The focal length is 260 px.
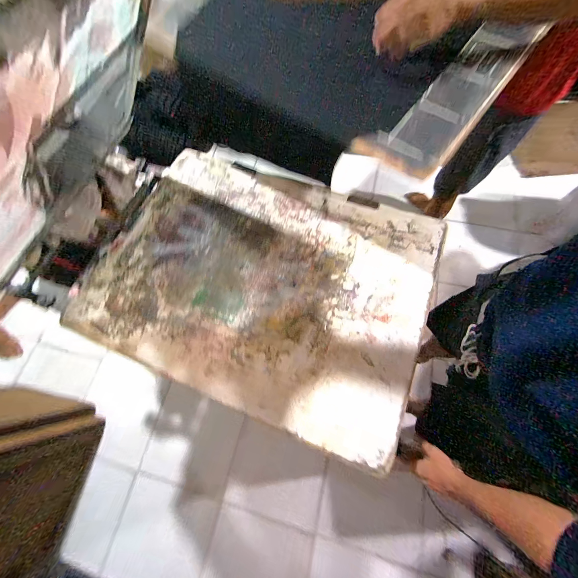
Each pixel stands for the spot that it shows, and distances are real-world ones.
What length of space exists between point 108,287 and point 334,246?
57.4 cm

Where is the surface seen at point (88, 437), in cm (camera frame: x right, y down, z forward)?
(-88.2, 65.3, 115.3)

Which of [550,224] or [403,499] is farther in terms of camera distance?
[550,224]

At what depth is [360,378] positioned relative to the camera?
54.9 centimetres

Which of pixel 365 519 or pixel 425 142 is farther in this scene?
pixel 365 519

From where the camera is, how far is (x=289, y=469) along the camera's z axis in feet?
3.900

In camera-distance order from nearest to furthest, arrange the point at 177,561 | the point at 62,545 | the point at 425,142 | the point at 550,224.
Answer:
the point at 425,142 → the point at 62,545 → the point at 177,561 → the point at 550,224

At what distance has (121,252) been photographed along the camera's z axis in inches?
26.71

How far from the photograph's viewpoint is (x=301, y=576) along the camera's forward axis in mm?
1097

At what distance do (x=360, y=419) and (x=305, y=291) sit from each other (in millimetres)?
291

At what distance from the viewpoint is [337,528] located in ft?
3.492

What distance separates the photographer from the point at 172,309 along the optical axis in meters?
0.628

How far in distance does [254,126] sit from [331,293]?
1.533 feet

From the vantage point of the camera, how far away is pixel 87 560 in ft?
3.305

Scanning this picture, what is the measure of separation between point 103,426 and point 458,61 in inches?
69.41

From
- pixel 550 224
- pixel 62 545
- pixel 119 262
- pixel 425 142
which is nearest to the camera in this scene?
pixel 425 142

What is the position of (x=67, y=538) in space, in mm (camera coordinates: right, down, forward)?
(-845, 951, 1000)

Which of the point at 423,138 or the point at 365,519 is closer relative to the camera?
the point at 423,138

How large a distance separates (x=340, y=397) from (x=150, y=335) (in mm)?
446

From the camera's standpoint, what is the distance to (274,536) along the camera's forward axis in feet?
3.920

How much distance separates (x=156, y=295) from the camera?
25.49 inches

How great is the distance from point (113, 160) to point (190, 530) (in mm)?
1496

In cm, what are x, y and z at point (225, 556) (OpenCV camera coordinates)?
(-27.9, 116.3, 114.0)
